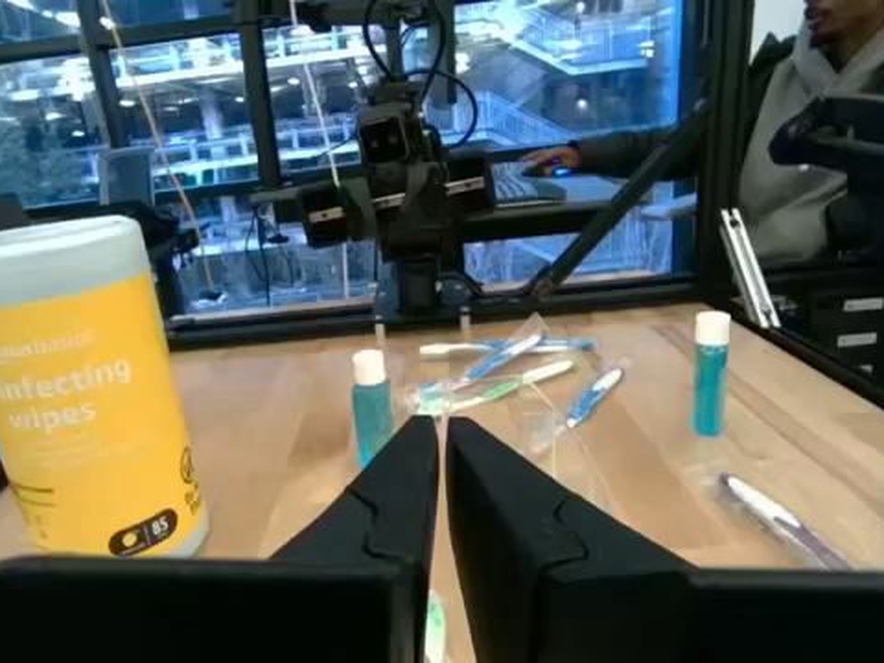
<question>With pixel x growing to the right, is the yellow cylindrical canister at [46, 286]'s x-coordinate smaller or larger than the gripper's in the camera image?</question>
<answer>smaller</answer>
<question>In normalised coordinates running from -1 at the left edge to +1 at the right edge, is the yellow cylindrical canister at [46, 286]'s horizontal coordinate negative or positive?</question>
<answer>negative</answer>
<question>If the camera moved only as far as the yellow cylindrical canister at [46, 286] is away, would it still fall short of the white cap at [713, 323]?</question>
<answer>yes</answer>
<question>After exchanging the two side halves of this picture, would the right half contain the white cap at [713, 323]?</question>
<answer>no</answer>
